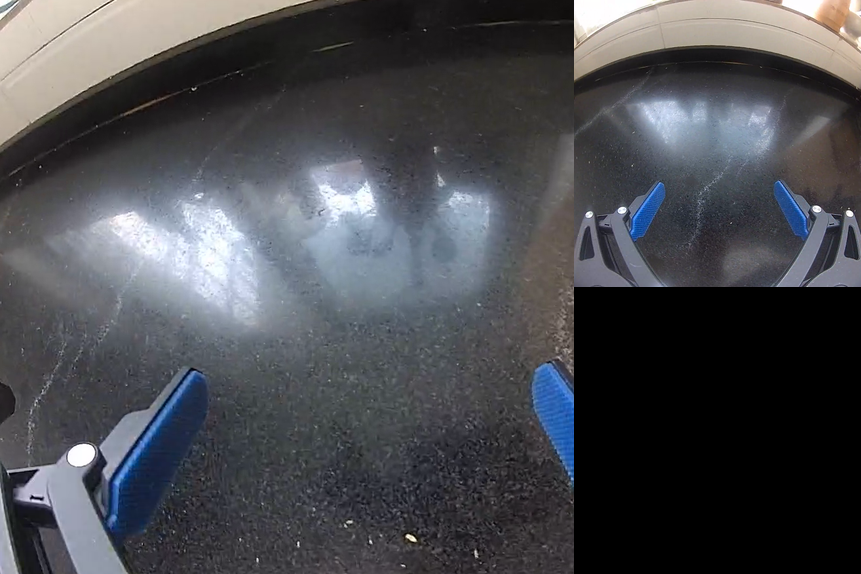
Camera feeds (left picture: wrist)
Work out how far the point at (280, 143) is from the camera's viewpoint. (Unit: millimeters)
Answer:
254 millimeters.
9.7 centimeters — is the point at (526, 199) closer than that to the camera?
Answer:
No.
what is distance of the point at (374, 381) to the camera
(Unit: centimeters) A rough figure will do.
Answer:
17 centimeters.
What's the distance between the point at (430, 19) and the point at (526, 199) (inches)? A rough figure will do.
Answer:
7 inches.
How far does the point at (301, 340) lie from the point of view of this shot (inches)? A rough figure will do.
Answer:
8 inches.
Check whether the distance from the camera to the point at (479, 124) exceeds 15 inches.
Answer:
No.
